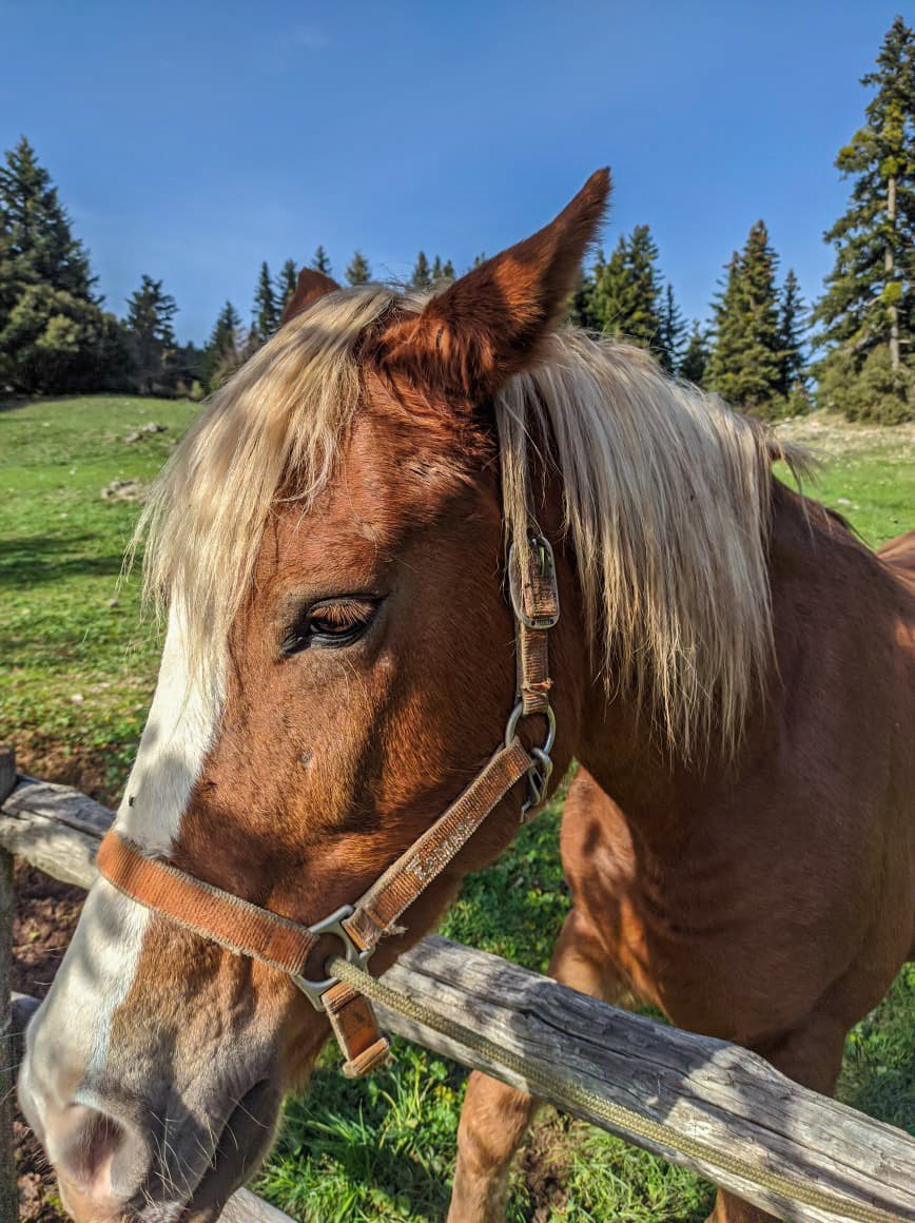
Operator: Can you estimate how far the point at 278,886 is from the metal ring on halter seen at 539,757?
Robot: The Euclidean distance from the metal ring on halter seen at 539,757 to the point at 278,886 measures 17.1 cm.
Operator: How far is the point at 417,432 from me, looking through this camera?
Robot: The depth of the point at 417,432 is 49.1 cm.
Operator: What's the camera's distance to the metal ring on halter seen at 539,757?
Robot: The camera is separated from the metal ring on halter seen at 539,757 by 51.2 cm.
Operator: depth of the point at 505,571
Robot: Looking through the camera, the point at 505,571 is about 51.0 cm away.
